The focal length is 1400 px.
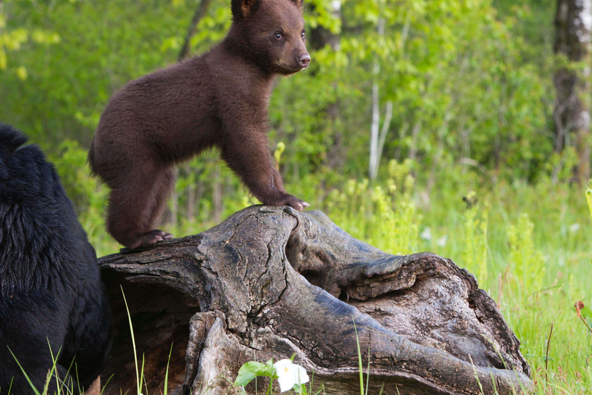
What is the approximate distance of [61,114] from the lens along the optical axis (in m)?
26.4

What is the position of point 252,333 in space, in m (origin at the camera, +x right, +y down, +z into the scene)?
(-0.16, 0.51, 5.27)

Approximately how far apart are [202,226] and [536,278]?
6.84m

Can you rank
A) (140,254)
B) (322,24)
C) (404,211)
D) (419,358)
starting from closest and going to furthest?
(419,358) → (140,254) → (404,211) → (322,24)

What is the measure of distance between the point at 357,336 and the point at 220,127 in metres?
1.25

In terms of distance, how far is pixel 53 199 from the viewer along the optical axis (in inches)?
212

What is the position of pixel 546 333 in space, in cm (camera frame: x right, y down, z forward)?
(129, 70, 724)

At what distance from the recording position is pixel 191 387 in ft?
16.3

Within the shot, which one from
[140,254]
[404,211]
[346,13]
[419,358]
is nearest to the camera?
[419,358]

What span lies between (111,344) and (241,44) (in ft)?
4.54

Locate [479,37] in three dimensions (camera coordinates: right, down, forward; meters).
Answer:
(2.58, -2.25, 19.63)

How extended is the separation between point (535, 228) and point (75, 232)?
30.8 ft

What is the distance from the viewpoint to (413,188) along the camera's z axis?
15.6m

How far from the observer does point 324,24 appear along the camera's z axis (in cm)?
1503

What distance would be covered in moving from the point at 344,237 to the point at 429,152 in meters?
12.4

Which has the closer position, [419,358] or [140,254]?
[419,358]

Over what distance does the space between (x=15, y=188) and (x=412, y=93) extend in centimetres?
1317

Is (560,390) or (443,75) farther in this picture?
(443,75)

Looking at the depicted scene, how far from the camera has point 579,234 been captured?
13.8 metres

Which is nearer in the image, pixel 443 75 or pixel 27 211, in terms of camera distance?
pixel 27 211

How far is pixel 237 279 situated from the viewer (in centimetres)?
545

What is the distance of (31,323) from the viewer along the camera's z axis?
4.97 m

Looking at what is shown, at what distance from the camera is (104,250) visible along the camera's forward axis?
12.9 meters
